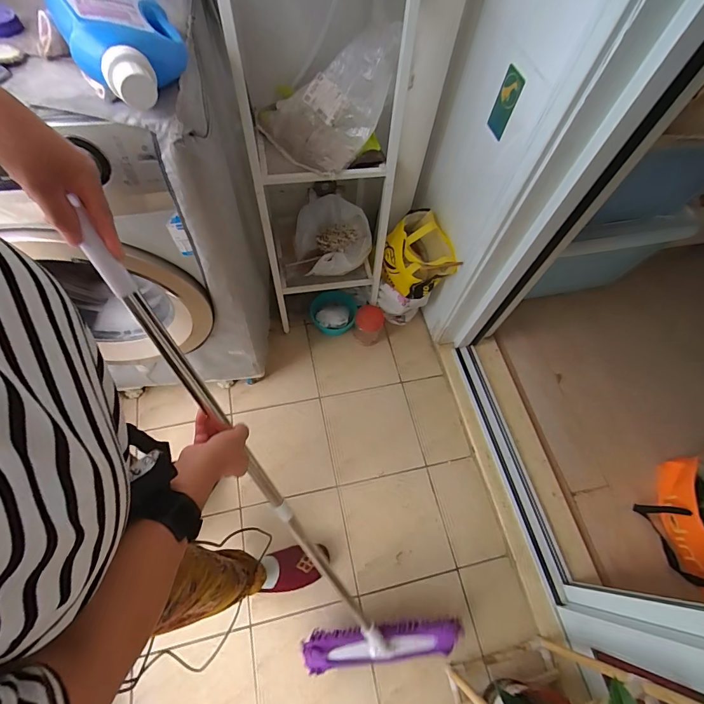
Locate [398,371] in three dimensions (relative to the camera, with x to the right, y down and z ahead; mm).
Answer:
(169, 71, 1377)

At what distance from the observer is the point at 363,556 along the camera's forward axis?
1116 millimetres

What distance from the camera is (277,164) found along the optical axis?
36.41 inches

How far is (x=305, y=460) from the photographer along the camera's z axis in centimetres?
120.3

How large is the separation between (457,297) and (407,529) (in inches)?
30.21

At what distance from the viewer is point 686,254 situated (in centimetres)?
164.2

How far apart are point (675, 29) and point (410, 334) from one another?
99.2cm

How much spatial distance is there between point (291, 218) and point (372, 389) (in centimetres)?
66.9

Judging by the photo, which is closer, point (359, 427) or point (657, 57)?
point (657, 57)

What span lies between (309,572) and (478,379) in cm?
83.5

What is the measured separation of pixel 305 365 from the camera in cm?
135.1

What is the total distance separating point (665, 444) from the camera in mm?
1298

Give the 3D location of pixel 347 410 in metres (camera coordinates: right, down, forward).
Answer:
(-0.014, 0.204, 1.299)

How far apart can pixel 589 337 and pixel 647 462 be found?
0.483 metres

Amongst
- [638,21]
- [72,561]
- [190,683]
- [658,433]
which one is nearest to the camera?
[72,561]

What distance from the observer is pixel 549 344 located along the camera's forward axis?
1.453 metres

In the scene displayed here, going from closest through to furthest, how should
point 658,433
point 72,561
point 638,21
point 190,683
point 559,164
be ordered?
point 72,561, point 638,21, point 559,164, point 190,683, point 658,433

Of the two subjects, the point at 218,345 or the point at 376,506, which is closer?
the point at 218,345

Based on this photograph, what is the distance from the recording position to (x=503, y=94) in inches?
32.34

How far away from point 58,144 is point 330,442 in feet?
3.437

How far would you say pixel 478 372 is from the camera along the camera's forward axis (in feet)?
4.504

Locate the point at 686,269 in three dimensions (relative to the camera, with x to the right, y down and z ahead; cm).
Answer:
(142.7, -35.4, 159.9)

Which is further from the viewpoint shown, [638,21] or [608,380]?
[608,380]
